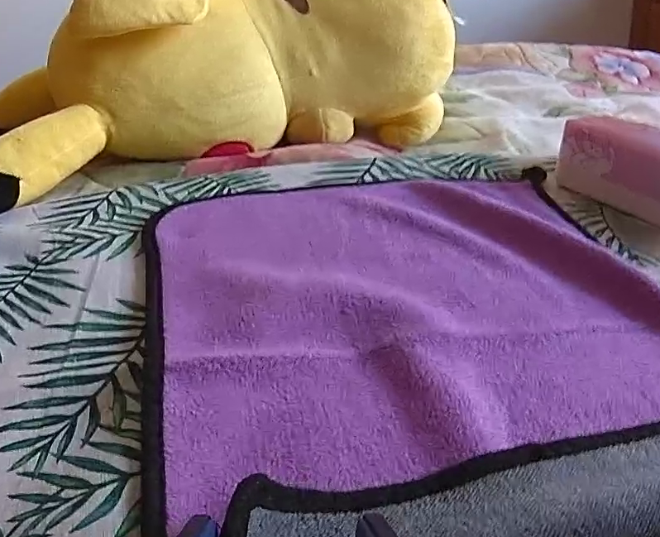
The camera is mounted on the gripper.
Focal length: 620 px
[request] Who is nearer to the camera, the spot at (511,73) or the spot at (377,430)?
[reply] the spot at (377,430)
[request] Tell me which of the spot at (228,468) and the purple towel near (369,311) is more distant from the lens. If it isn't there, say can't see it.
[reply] the purple towel near (369,311)
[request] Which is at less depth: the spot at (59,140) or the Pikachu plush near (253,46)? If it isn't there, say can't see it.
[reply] the spot at (59,140)
